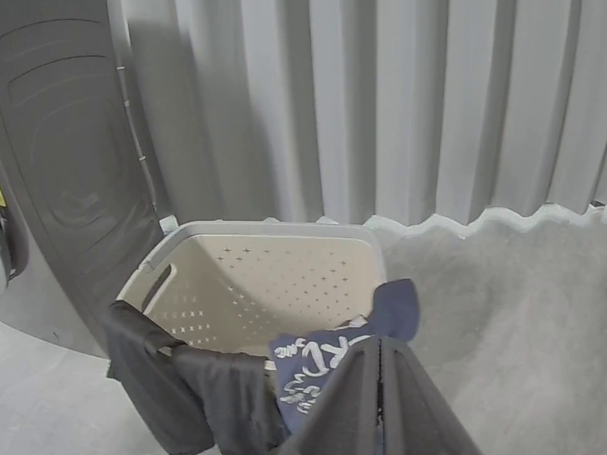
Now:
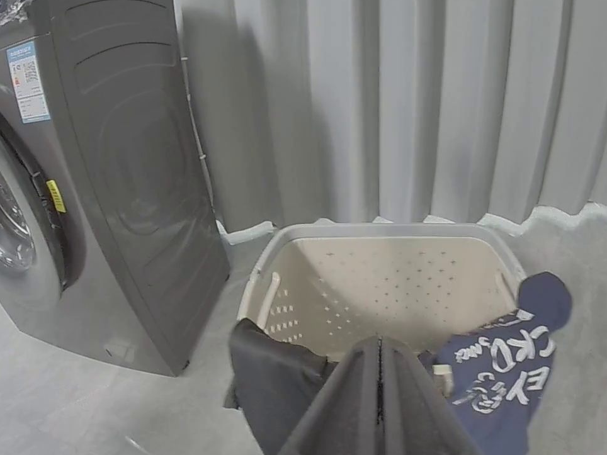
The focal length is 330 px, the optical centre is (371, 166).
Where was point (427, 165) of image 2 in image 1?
[365, 166]
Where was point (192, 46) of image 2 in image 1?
[138, 55]
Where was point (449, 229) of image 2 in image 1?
[340, 230]
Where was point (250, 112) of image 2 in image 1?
[194, 115]
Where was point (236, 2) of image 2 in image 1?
[178, 11]
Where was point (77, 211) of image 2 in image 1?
[15, 208]
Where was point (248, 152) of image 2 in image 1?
[194, 153]
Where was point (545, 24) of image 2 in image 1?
[481, 19]
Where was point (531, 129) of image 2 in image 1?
[472, 129]
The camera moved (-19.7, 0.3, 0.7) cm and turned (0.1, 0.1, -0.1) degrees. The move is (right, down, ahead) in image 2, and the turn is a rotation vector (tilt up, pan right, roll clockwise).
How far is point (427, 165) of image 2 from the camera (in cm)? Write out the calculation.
In image 1: (365, 166)
Lens distortion: small
Corrected for the turn = (365, 166) rotated by (-0.1, -0.1, 0.1) degrees = (364, 167)
Parallax in x = 364 - 427 = -63 px
Pixels from centre = 364 - 371 = -7 px
Depth = (focal length × move right - pixels from centre × move ahead) / parallax = (330 × (-19.7) - (-7) × 0.7) / (-63) = (-6501 - (-4.9)) / (-63) = -6496.1 / (-63) = 103.1 cm
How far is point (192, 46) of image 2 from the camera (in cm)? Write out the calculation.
In image 1: (138, 55)
Lens distortion: too large to triangulate
Depth by eye ≈ 81.9 cm
